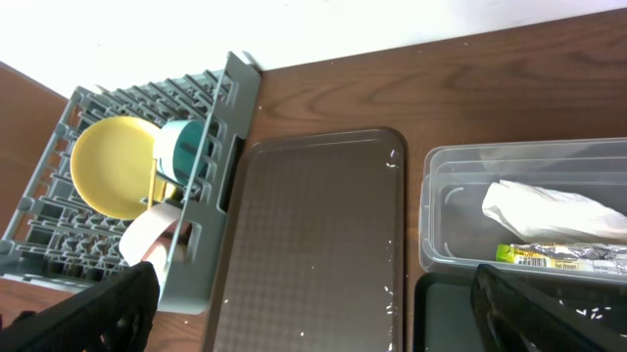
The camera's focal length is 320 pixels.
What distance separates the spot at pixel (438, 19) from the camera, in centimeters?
~50.5 cm.

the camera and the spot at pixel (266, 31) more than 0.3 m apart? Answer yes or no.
Yes.

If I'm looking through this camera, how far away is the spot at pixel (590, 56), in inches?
~17.2 in.

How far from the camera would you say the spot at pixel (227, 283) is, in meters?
~0.521 m.

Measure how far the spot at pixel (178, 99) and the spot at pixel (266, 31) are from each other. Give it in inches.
~9.6 in.

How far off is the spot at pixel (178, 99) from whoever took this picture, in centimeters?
~67.5 cm.

